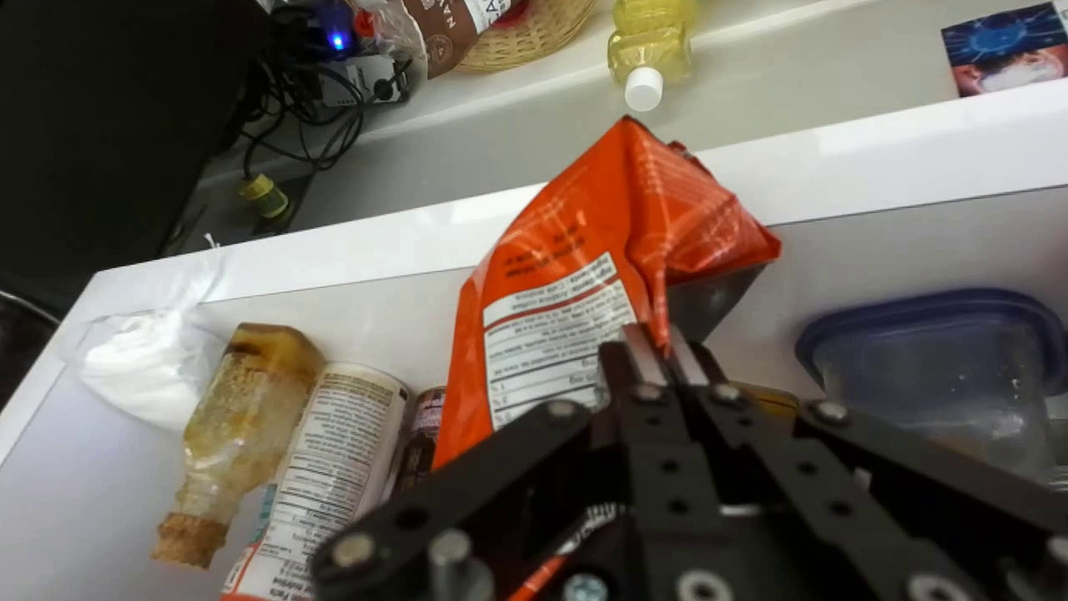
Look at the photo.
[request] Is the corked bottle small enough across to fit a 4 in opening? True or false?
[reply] true
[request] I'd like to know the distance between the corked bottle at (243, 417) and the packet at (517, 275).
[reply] approx. 7.9 in
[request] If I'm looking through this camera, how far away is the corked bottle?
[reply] approx. 12.2 in
